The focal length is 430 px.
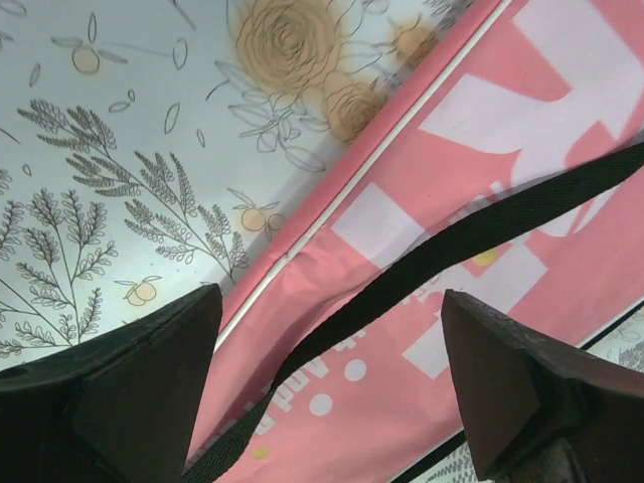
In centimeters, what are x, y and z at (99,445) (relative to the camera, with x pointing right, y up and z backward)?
(-3.9, -3.6, -7.6)

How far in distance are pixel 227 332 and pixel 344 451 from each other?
9.4cm

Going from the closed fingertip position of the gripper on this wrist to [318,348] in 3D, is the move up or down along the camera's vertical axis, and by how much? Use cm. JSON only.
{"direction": "down", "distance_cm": 2.9}

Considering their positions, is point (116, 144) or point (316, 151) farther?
point (316, 151)

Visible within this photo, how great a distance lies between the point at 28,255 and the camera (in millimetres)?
183

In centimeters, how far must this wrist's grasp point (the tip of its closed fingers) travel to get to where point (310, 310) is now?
5.3

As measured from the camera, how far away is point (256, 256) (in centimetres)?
21.0

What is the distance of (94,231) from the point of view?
7.35 inches

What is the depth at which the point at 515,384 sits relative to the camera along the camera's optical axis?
0.286 feet

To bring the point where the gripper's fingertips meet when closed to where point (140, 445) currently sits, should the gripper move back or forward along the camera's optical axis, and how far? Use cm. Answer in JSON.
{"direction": "back", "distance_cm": 5.7}

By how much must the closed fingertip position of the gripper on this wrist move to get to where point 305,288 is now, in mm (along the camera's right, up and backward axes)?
(-10, -1, -48)

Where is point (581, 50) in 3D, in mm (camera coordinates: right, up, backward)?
(110, 81, -179)

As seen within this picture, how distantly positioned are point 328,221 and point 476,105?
82mm

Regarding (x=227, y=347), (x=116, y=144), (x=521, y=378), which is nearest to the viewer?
(x=521, y=378)

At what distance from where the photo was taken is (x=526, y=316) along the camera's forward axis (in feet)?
0.71

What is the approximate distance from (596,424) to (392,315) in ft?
0.50

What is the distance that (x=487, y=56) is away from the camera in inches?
7.15

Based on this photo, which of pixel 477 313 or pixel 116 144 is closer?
pixel 477 313

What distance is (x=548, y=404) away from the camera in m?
0.07

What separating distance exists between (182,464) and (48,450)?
6.3 centimetres

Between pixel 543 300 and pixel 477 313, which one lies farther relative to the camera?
pixel 543 300

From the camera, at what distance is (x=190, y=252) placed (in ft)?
0.66

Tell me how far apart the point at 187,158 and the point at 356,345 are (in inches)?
4.64

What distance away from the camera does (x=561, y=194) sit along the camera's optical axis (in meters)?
0.20

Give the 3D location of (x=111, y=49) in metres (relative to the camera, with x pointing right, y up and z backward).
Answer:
(-0.078, 0.071, -0.163)

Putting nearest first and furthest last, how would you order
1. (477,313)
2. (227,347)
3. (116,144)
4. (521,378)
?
(521,378) < (477,313) < (116,144) < (227,347)

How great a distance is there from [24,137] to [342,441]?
0.20 metres
